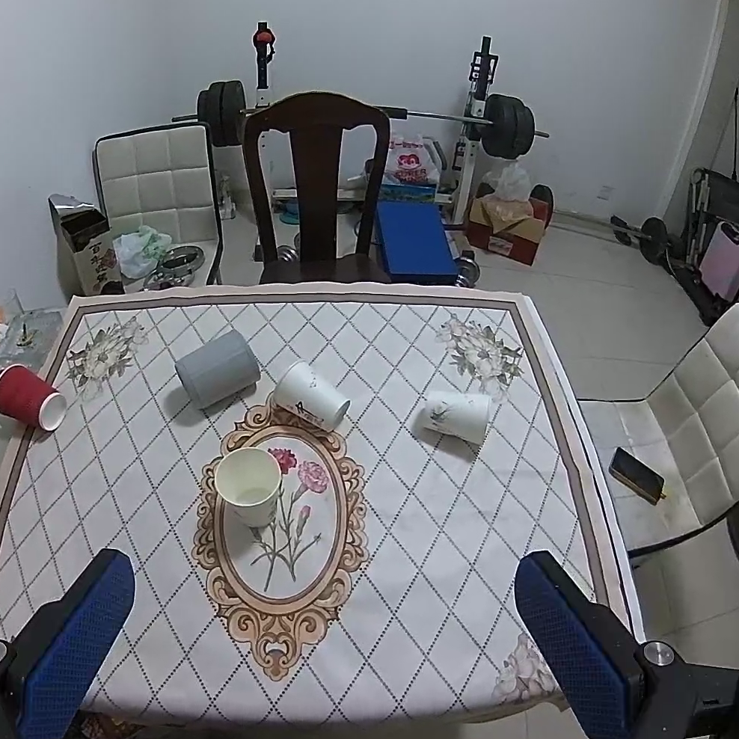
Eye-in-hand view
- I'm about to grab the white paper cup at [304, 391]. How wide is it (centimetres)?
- The true width of the white paper cup at [304, 391] is 6.2 centimetres.
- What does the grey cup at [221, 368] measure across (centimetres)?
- To fit around the grey cup at [221, 368], the fingers should spread 10.5 centimetres.
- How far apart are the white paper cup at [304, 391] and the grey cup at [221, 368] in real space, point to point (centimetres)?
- A string stretched from the white paper cup at [304, 391] to the grey cup at [221, 368] would measure 12.0 centimetres.
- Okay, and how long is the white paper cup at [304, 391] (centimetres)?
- The overall length of the white paper cup at [304, 391] works out to 9.8 centimetres.
